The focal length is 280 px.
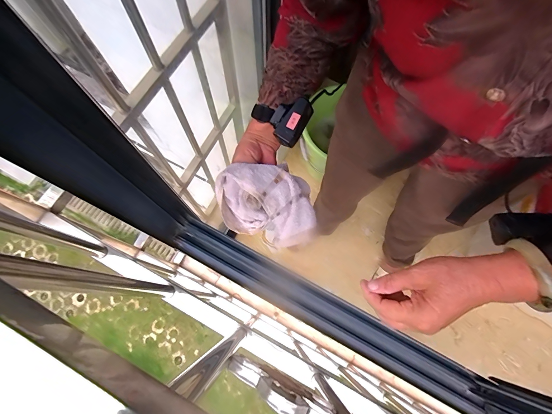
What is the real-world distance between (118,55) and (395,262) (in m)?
1.326

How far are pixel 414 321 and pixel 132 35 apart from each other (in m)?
1.286

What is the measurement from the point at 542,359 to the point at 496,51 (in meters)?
1.410

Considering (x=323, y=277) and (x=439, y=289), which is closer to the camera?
(x=439, y=289)

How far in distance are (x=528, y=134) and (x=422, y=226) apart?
21.02 inches

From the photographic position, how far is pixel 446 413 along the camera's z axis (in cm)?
97.6

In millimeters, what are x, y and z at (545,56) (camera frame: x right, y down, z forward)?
(168, -94, 177)

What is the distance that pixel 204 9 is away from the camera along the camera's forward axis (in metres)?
0.644

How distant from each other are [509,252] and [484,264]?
26 mm

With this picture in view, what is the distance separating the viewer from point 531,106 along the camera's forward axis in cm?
21.9

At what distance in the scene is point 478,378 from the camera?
1.774 feet

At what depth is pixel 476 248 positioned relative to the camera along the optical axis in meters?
1.152

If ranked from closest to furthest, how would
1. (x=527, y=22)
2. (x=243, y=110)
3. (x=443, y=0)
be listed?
1. (x=527, y=22)
2. (x=443, y=0)
3. (x=243, y=110)

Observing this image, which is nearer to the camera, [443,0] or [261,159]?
[443,0]

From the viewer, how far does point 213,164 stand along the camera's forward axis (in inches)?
41.55

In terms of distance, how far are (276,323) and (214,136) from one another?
0.720 m

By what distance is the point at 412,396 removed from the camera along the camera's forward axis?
3.348 feet

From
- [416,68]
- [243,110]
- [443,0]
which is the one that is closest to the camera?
[443,0]

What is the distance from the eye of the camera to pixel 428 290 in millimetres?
279

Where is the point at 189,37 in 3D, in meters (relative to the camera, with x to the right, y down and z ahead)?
(-0.181, -0.355, 0.592)

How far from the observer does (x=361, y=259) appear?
117.9 cm

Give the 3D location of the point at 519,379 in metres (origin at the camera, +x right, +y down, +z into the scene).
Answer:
(0.909, 0.644, 1.059)

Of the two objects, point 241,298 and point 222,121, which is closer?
point 222,121
